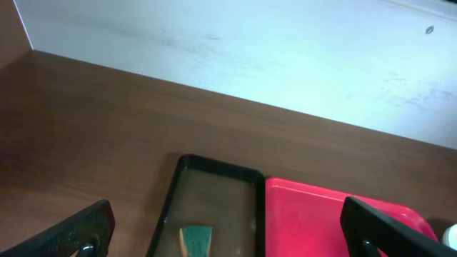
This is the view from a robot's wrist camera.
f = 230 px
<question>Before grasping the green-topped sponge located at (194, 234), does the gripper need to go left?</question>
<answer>yes</answer>
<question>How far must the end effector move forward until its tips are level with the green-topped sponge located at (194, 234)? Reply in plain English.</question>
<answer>Ignoring sideways offset, the green-topped sponge located at (194, 234) is ahead of the fingertips along the tool axis by 19.8 cm.</answer>
